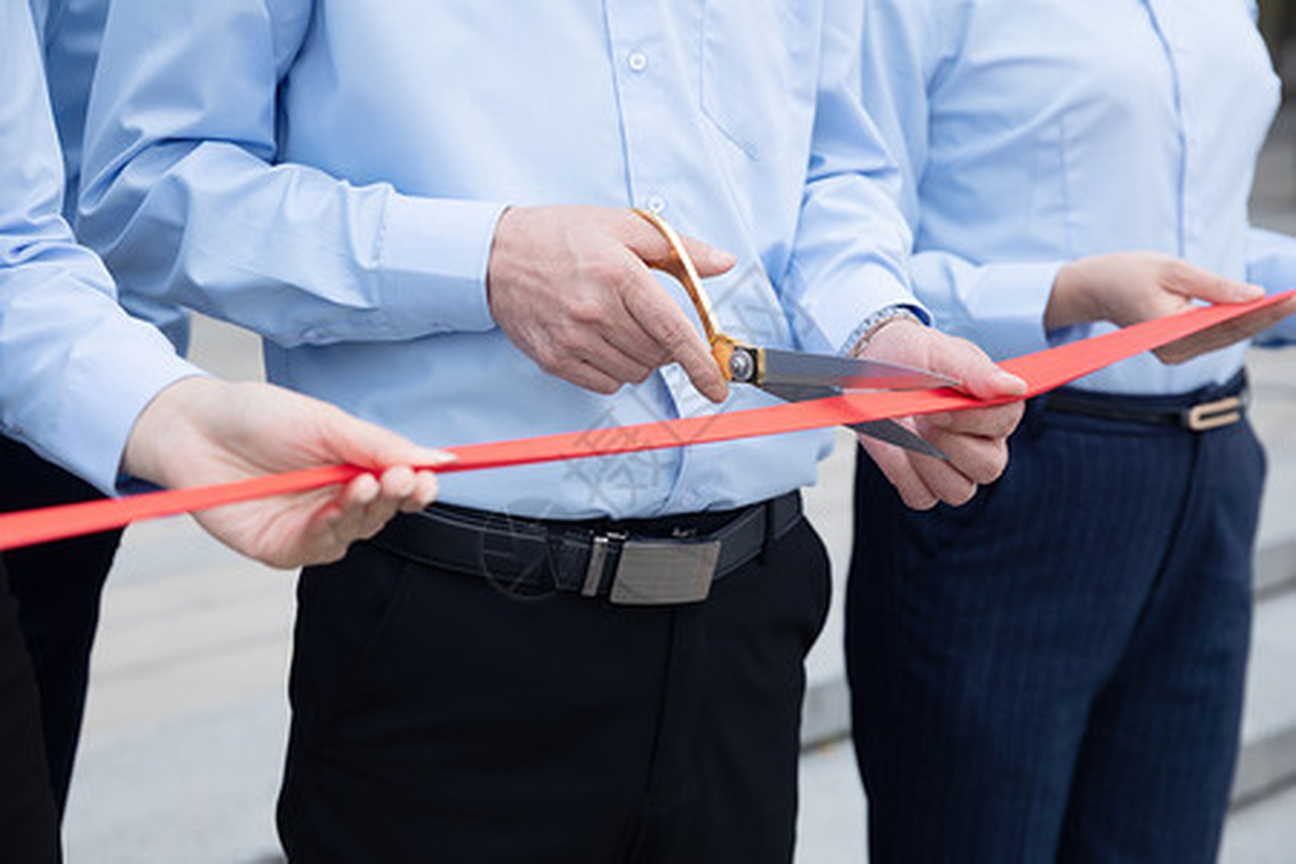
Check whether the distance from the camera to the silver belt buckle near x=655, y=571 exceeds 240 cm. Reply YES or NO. NO
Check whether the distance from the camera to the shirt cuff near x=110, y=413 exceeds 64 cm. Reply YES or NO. YES
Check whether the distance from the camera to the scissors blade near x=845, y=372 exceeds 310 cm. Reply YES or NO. NO
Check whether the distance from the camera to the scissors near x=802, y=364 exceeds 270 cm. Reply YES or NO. NO
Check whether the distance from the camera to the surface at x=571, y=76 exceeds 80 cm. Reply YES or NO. YES
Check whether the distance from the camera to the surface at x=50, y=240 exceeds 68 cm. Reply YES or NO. YES
